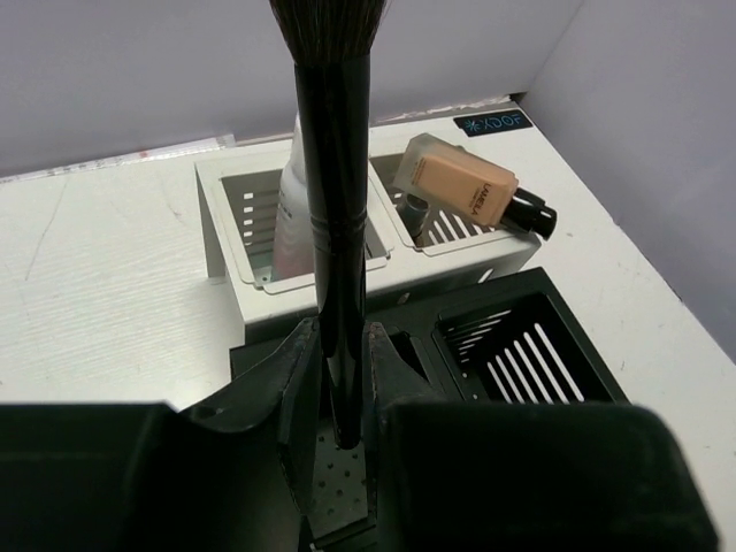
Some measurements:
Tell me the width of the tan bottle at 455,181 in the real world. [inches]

1.4

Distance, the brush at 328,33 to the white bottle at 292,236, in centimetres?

19.2

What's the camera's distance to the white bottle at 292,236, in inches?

10.4

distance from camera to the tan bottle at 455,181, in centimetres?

26.8

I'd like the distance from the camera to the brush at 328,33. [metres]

0.076

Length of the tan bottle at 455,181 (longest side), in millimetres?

98

